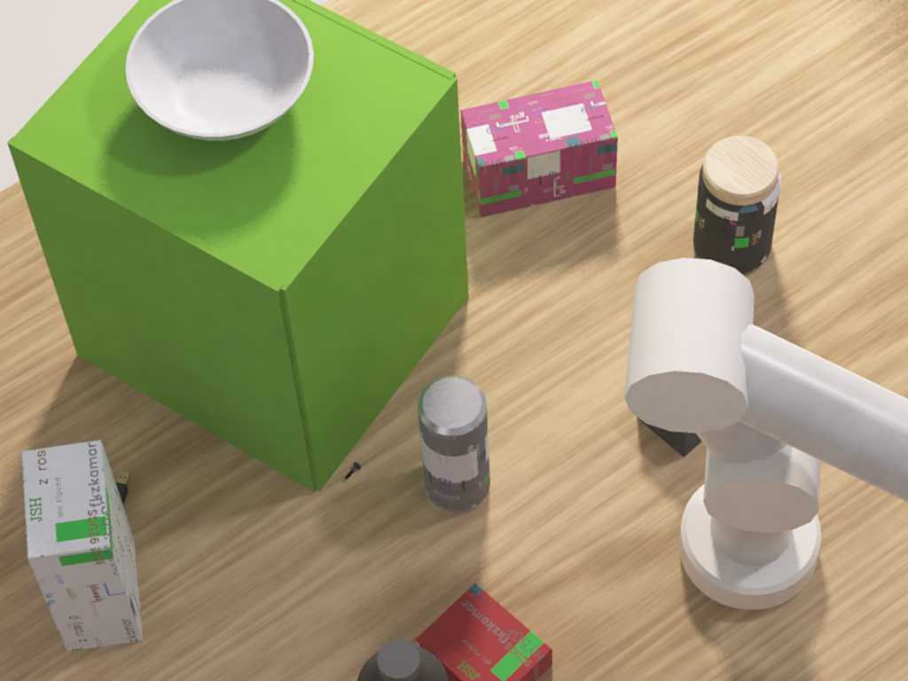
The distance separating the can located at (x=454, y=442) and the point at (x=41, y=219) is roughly 1.2 ft.
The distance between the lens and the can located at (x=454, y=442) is 5.9 ft.
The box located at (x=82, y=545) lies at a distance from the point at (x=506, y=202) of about 1.7 ft.
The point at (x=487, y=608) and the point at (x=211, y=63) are 1.5 ft apart.
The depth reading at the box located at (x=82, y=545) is 5.6 ft.
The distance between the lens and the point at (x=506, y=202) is 6.7 ft.
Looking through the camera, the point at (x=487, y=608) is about 6.0 ft away.
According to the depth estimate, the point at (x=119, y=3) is 10.8 ft from the camera.
